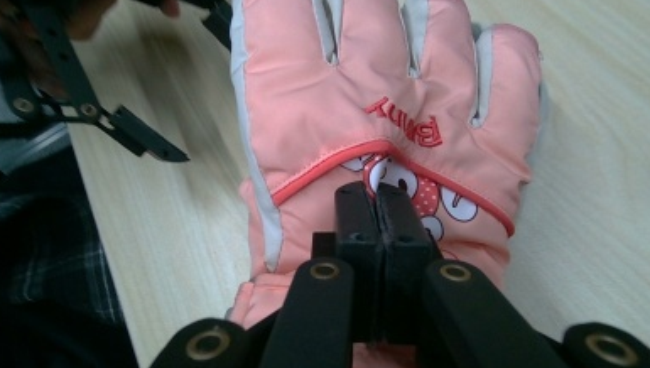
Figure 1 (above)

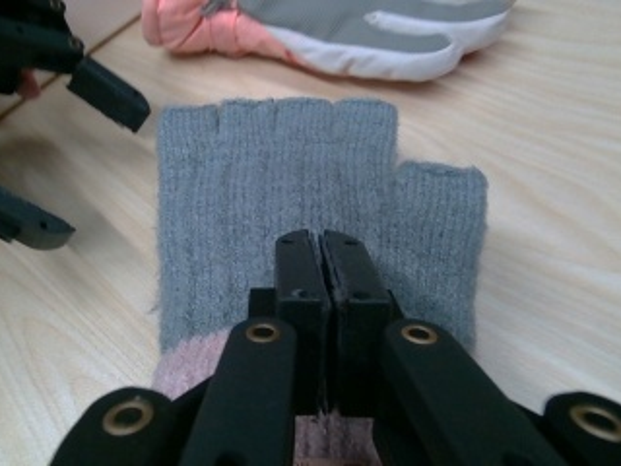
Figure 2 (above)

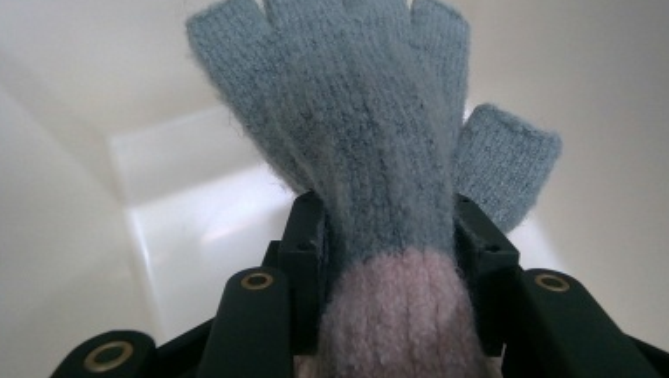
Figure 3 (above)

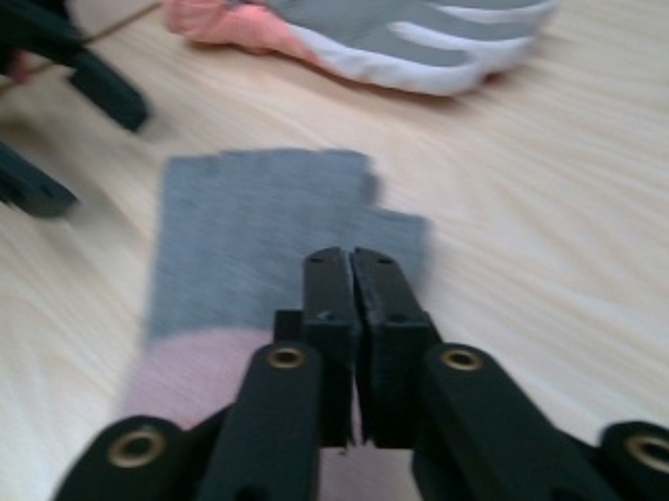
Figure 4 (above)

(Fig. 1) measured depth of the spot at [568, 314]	15.1 centimeters
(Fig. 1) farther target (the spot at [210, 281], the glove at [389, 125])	the spot at [210, 281]
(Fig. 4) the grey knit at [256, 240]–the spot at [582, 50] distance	21.2 centimeters
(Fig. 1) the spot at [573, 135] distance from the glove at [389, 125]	12.8 centimeters
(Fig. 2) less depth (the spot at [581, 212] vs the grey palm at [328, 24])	the spot at [581, 212]
